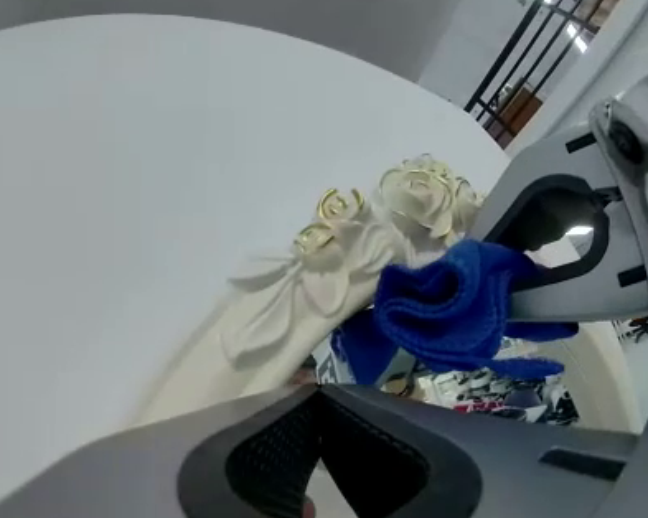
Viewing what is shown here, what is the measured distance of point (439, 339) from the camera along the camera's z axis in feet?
0.345

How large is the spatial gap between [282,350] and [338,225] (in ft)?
0.218

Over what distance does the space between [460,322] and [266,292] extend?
9.0cm

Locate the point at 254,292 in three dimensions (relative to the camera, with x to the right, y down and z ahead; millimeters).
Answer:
(-31, 15, 109)

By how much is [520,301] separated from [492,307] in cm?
2.4

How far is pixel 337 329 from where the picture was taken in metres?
0.129

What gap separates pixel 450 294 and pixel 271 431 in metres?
0.089

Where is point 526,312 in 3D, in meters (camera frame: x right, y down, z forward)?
(0.102, 0.027, 0.105)

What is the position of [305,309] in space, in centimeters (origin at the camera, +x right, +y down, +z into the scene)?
(-0.8, 2.4, 11.4)

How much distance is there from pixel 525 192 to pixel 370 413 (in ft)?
0.433

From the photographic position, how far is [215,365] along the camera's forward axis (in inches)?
3.57

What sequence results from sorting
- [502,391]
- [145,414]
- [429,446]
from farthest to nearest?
[502,391]
[145,414]
[429,446]

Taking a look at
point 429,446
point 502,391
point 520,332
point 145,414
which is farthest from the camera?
point 502,391

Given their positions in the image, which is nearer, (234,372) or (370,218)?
(234,372)

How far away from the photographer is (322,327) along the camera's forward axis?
116 millimetres

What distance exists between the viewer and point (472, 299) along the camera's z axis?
9.8cm

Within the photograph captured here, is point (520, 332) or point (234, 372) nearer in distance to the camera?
point (234, 372)

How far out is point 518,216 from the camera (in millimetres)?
115

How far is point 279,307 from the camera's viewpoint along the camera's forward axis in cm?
10.8

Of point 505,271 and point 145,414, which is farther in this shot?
point 505,271

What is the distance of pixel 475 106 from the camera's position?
93.59 inches

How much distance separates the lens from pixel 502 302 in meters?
0.103

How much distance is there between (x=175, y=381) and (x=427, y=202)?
0.549ft
